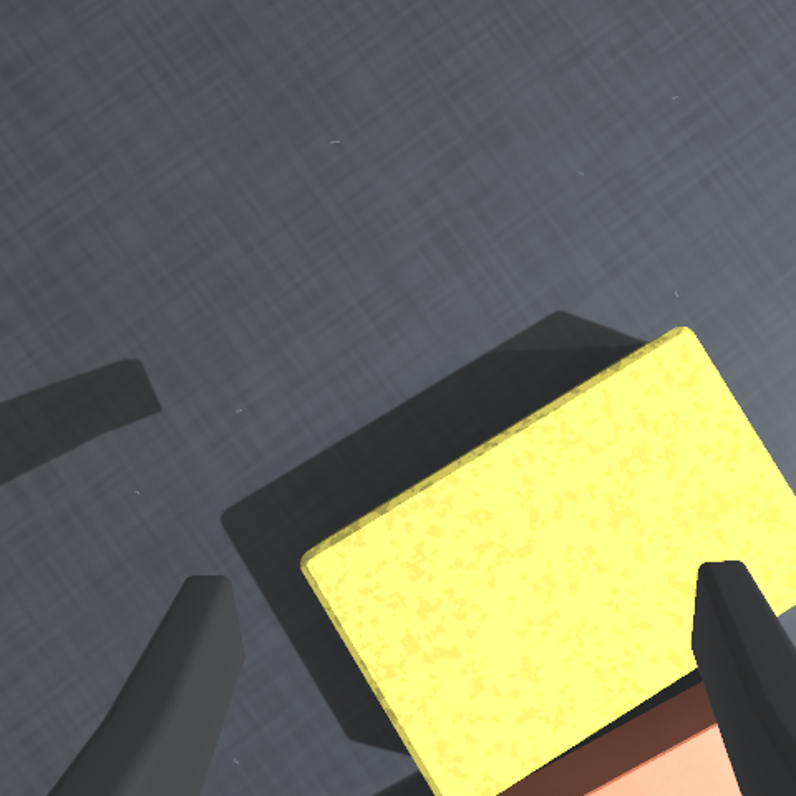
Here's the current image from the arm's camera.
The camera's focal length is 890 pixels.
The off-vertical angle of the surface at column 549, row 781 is 0 degrees.
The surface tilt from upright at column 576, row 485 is 90 degrees.
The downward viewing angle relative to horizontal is 86 degrees.
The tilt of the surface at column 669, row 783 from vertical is 90 degrees.
